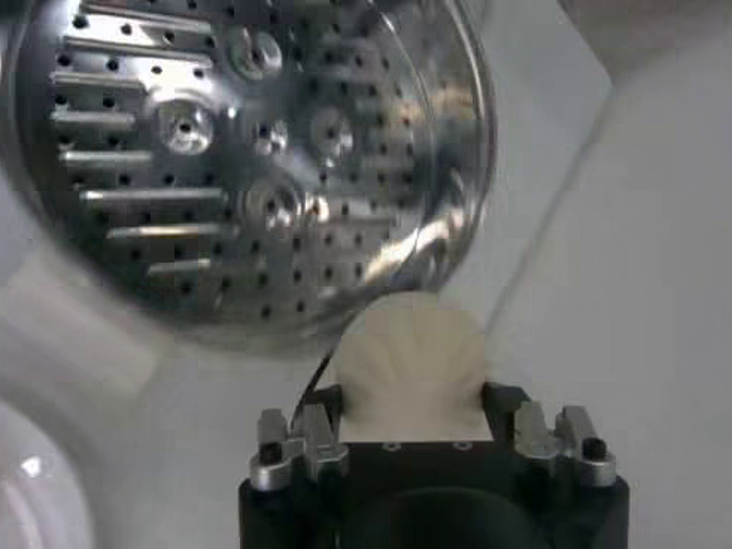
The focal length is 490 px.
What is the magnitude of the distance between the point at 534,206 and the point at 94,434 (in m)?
0.572

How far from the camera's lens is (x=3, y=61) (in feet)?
0.857

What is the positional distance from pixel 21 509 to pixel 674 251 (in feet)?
2.051

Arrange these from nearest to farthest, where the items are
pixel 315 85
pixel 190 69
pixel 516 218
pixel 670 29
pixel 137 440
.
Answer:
1. pixel 190 69
2. pixel 315 85
3. pixel 137 440
4. pixel 516 218
5. pixel 670 29

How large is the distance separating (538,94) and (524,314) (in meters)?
0.314

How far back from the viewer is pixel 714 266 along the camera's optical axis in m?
0.441

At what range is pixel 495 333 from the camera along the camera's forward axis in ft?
2.010

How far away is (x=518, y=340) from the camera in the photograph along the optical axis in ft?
1.922

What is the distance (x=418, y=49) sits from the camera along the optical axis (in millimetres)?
379

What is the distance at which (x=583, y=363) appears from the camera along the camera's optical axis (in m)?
0.488

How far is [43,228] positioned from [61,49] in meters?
0.119

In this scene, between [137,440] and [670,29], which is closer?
[137,440]

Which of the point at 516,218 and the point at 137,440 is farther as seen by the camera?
the point at 516,218

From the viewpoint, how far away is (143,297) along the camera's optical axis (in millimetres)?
310

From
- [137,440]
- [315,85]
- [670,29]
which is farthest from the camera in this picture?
[670,29]

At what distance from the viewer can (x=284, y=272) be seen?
351 mm

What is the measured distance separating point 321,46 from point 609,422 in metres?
0.398

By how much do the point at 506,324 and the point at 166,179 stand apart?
0.442m

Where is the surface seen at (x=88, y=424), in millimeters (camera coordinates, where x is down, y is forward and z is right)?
(126, 419, -232)

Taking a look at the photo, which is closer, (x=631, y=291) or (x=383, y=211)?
(x=383, y=211)

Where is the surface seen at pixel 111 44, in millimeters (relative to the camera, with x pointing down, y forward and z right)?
(-140, 308, -155)

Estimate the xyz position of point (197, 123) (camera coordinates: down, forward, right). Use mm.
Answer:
(-99, 328, -110)

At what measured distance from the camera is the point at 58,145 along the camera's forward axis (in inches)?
11.42
